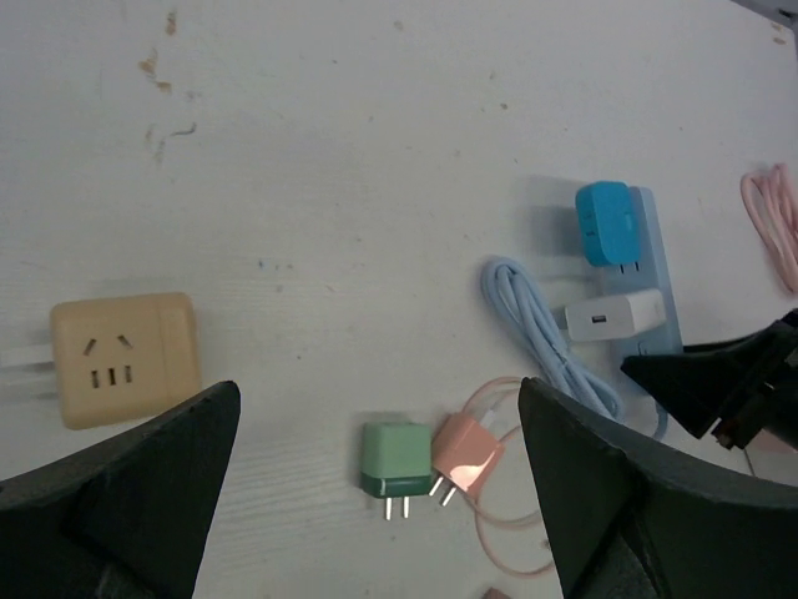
**Taking the tan cube adapter as the fixed target, in which direction, right or left, must the plug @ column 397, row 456 travel within the frame?**
left

**Advancing 0.03 m: do the gripper fingertips pass the plug?**
No

**To get the plug to the tan cube adapter, which way does it have to go in the frame: down or up?**
up

